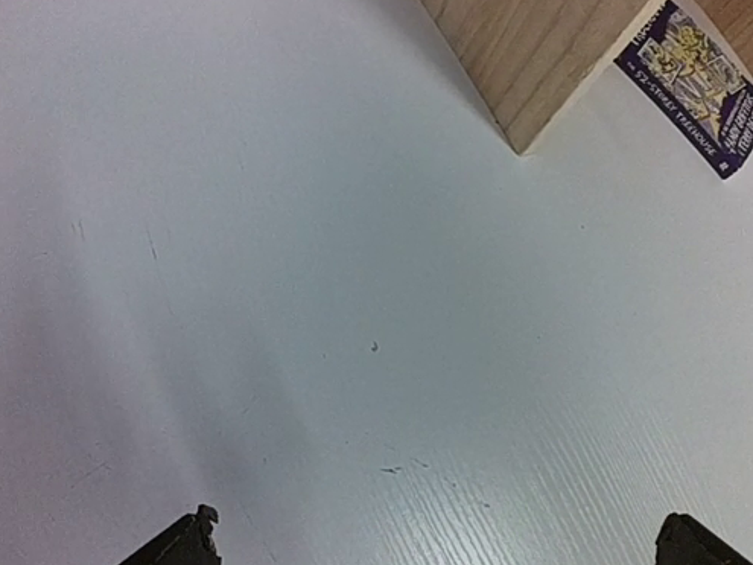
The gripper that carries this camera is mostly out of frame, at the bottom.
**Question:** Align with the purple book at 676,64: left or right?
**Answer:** For the purple book at 676,64, it's right.

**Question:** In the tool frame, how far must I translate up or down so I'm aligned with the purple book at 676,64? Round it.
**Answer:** Move the gripper 9 centimeters up.

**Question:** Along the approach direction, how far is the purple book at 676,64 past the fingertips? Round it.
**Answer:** Close to 39 centimeters.

